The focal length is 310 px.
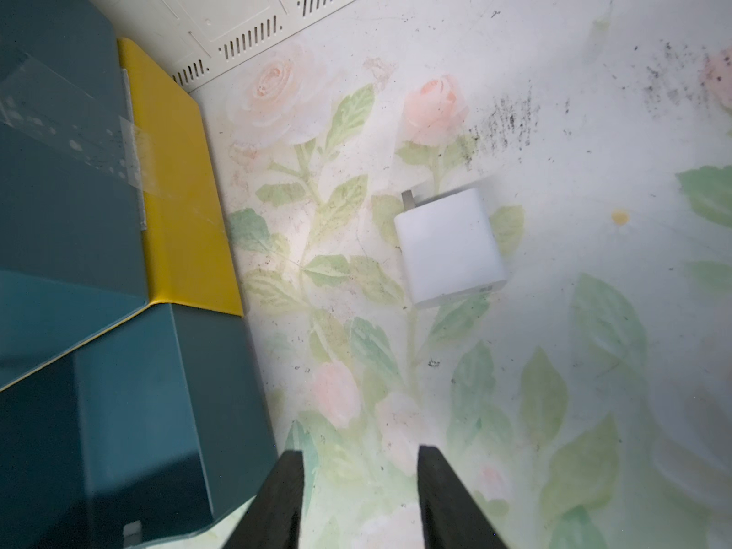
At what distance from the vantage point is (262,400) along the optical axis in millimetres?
212

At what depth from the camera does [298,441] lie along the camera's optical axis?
199 millimetres

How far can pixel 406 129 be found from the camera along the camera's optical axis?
8.83 inches

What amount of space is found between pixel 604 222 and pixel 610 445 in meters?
0.107

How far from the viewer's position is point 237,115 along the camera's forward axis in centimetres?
27.5

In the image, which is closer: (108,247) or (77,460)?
(108,247)

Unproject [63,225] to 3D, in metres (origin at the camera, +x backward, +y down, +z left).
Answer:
(-0.126, -0.020, 0.130)

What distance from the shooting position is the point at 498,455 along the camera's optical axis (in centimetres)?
16.7

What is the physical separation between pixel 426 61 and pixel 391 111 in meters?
0.041

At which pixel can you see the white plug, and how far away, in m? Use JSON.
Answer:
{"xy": [451, 248], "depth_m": 0.169}

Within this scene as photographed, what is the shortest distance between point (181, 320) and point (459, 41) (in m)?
0.253

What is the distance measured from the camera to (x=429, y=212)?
0.579 ft

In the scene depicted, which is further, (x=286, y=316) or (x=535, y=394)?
(x=286, y=316)

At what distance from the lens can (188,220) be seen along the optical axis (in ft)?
0.662

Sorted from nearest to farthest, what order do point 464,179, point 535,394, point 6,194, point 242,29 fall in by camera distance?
point 6,194, point 535,394, point 464,179, point 242,29

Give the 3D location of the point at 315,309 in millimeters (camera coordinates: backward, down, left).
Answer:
(-215, 23, 35)

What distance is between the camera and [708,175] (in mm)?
168

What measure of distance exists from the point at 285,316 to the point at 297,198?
85mm
